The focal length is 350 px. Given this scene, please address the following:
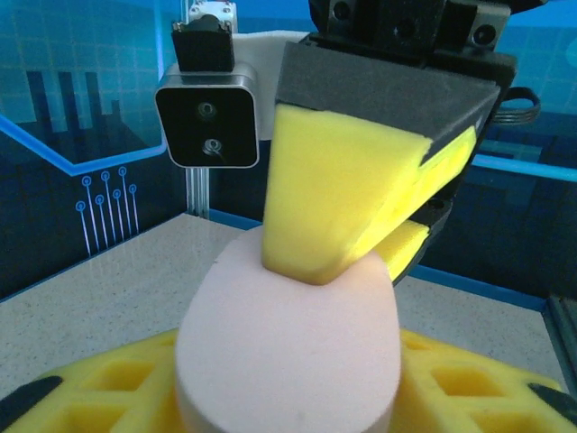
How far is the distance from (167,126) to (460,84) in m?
0.117

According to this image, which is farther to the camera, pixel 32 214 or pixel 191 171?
pixel 191 171

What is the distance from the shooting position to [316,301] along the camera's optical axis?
0.069 m

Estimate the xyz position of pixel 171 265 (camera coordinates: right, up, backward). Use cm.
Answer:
(-19.8, -8.5, -59.6)

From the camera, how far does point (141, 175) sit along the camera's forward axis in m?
0.691

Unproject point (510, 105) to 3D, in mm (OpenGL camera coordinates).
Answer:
(339, 169, -530)

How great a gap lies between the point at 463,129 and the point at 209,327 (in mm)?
69

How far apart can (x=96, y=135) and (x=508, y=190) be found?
0.687 meters

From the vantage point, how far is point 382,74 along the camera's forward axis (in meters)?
0.086

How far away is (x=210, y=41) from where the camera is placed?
0.445 feet

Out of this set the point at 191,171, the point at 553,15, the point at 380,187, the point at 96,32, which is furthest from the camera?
the point at 191,171

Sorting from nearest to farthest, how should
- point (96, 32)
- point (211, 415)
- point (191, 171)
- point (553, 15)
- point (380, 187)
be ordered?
point (211, 415), point (380, 187), point (553, 15), point (96, 32), point (191, 171)

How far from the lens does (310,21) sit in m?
0.614

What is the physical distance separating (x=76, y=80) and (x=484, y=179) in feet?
2.191

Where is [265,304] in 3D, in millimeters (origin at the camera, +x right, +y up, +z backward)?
(-4, -17, -67)

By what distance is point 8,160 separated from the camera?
1.551 ft

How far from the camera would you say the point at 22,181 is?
495 millimetres

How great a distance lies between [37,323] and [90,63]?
38.9 cm

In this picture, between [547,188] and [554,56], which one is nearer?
[554,56]

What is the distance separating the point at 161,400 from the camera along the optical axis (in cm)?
5.7

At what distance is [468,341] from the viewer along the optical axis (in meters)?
0.473

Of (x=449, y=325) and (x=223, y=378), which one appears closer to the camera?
(x=223, y=378)
